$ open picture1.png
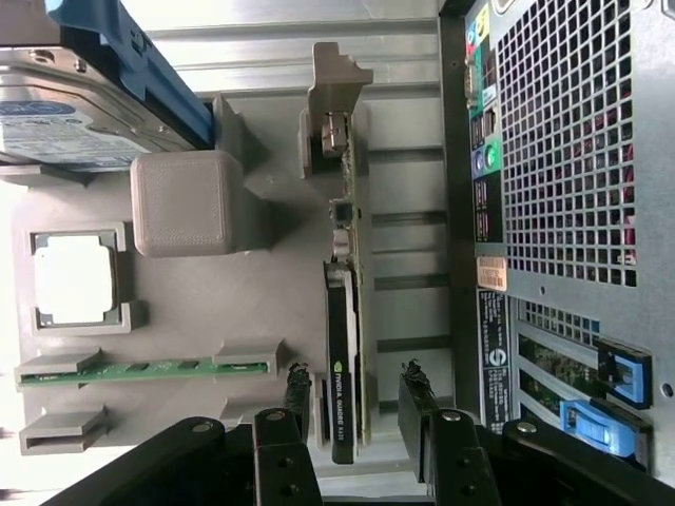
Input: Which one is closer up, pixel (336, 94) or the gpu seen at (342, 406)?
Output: pixel (336, 94)
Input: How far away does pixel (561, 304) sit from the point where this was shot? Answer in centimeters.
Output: 15.9
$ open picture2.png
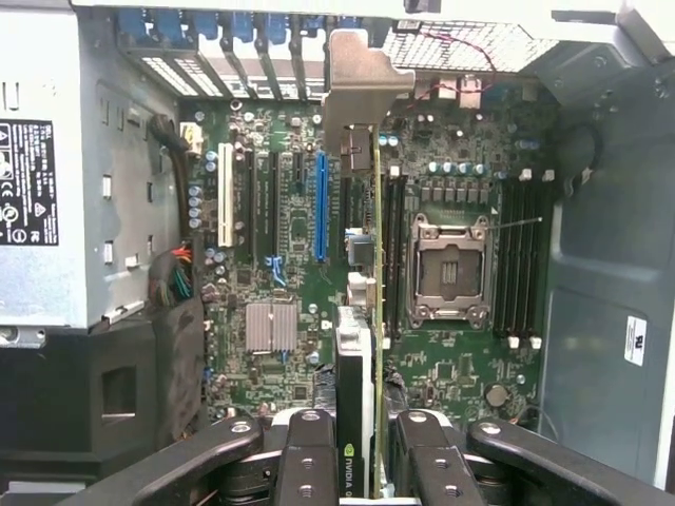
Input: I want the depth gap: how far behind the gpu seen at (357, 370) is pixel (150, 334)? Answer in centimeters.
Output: 12.7
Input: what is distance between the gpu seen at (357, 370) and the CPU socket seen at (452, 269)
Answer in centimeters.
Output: 26.5
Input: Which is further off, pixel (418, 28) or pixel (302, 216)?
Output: pixel (302, 216)
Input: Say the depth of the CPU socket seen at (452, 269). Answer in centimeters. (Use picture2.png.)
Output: 37.0
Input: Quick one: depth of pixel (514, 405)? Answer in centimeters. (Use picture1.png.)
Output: 24.6
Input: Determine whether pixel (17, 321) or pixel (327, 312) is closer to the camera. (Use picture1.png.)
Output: pixel (327, 312)
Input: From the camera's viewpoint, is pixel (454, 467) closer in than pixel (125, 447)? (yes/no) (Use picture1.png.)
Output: yes
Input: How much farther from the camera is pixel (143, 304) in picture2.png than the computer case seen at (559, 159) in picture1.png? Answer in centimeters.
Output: 12.6
